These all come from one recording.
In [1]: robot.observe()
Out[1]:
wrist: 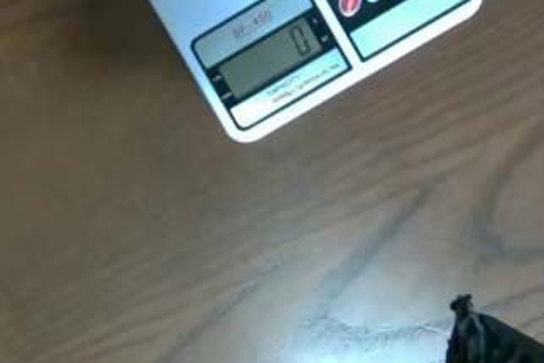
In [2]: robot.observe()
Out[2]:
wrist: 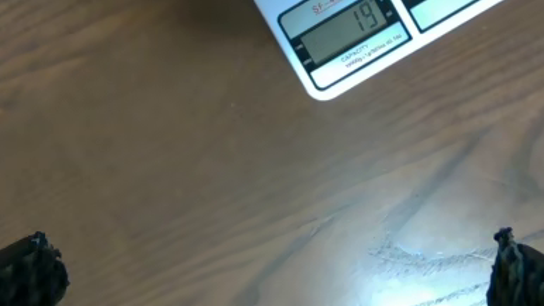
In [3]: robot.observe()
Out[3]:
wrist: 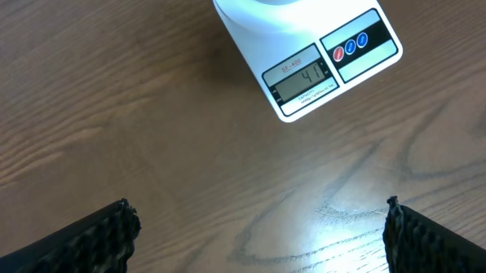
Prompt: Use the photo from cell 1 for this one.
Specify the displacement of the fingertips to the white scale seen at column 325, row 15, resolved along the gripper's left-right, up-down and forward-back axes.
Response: Move the gripper 6.8 cm right, 1.1 cm up and 21.4 cm forward.

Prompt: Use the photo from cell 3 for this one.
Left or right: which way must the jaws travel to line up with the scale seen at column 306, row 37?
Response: For the scale seen at column 306, row 37, it's right.

